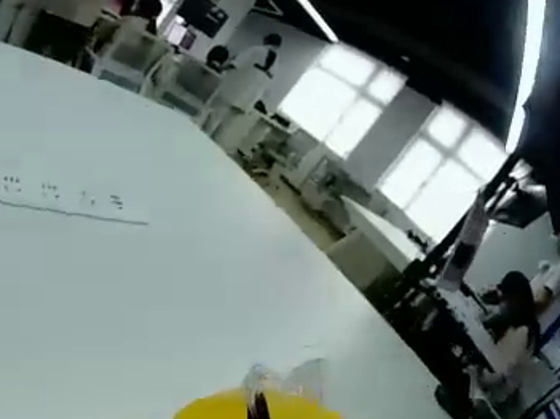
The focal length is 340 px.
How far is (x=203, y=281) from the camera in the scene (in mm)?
349

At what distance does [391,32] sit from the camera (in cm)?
405.9

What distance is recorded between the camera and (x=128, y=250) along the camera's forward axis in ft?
0.98

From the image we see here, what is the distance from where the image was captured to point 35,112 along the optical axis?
1.273 ft

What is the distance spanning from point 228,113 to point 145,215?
332.3 cm

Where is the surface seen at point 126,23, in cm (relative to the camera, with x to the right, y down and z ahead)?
(-106.7, -137.1, 198.5)

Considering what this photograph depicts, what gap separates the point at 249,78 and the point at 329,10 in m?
2.45

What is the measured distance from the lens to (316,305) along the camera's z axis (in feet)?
1.60

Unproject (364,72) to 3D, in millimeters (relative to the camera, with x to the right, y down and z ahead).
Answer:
(1435, -2307, 5229)

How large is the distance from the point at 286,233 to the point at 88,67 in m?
2.23

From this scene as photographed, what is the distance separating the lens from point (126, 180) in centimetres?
41.4

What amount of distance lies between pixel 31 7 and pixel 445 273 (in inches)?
110.37

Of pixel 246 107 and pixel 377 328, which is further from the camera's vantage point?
pixel 246 107

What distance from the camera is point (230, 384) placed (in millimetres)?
245

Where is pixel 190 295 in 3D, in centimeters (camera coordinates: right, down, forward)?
(-8.6, 8.3, 31.1)

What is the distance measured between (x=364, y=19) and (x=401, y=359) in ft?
16.01

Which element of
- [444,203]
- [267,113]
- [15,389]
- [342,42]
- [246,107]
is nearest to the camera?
[15,389]

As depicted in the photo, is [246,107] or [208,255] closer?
[208,255]

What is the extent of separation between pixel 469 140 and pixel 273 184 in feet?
9.84

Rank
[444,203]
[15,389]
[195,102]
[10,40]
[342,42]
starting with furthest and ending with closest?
[342,42] → [444,203] → [195,102] → [10,40] → [15,389]

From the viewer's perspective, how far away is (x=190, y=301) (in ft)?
0.99

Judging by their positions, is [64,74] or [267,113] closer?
[64,74]

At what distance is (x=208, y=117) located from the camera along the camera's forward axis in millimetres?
3443
